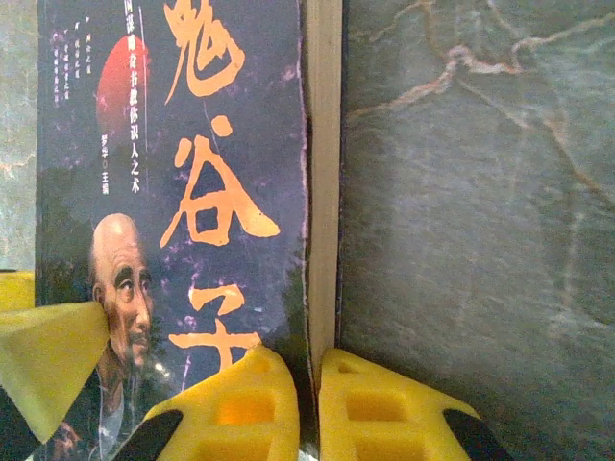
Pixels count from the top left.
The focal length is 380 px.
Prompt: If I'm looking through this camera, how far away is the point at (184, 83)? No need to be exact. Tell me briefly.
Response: Depth: 9 centimeters.

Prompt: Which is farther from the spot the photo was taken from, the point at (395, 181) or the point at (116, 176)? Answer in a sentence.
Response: That's the point at (116, 176).

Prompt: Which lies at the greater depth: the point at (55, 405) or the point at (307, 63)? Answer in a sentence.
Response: The point at (55, 405), it's more distant.

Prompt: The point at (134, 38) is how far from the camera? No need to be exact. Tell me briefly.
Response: About 11 centimeters.

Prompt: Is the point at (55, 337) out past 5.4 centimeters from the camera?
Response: Yes.

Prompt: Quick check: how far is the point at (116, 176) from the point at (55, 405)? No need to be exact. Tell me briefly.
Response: approx 7 centimeters

